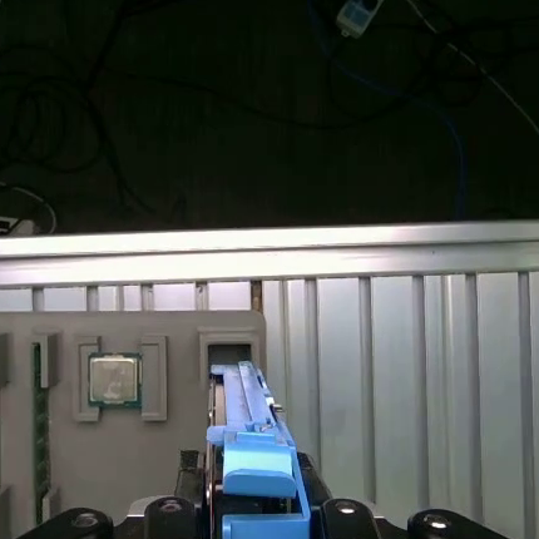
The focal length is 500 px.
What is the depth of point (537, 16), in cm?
121.1
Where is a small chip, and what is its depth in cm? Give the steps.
Pixel: (114, 375)
Edges: (114, 354), (114, 405)
Size in the image = 405 − 354 = 51 px
Real size ≈ 3.5 cm
Depth = focal length × real size / size in the image = 500 × 3.5 / 51 = 34.3 cm
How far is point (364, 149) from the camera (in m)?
1.211
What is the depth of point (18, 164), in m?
1.193
